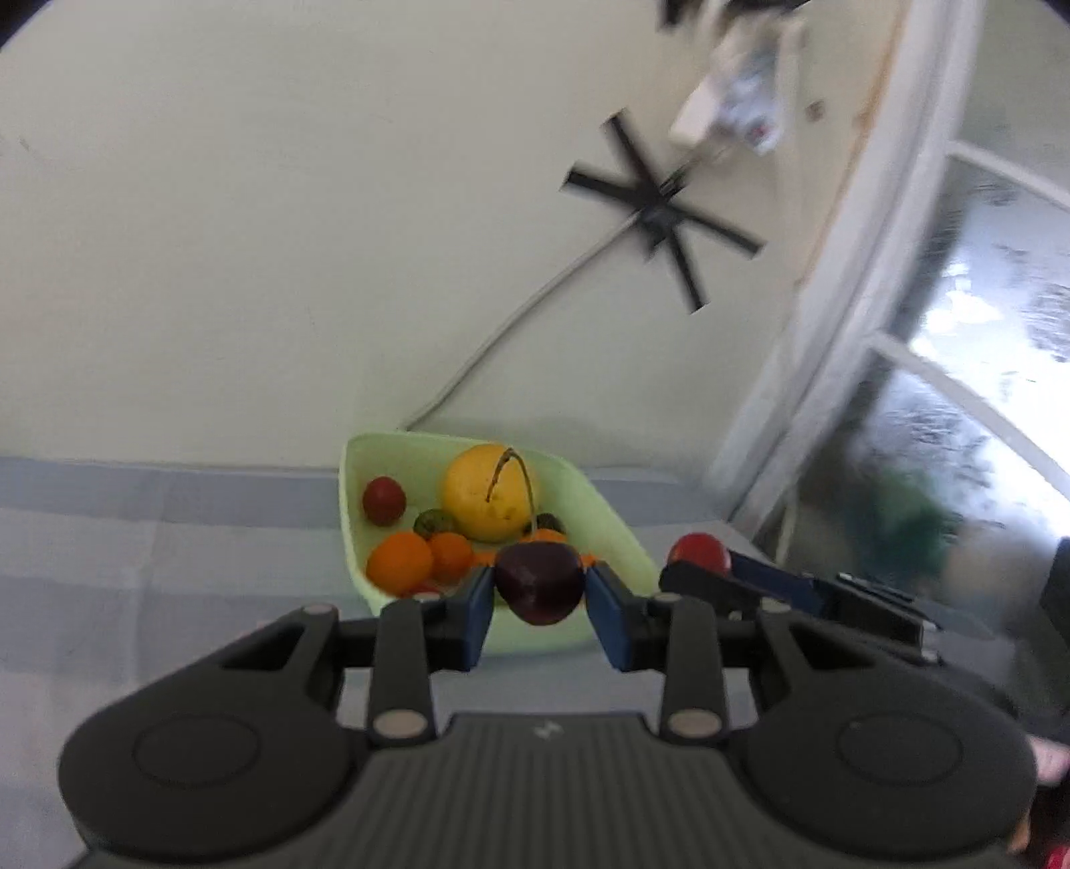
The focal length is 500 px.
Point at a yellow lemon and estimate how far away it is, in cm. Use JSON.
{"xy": [468, 501], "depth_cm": 31.1}
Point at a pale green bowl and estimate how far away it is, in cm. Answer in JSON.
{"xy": [622, 535], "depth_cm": 31.5}
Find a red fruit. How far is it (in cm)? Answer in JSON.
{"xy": [384, 500], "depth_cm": 30.8}
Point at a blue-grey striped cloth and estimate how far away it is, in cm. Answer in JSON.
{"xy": [167, 535], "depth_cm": 23.2}
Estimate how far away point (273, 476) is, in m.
0.326
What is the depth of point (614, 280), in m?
0.386
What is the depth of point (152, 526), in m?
0.232
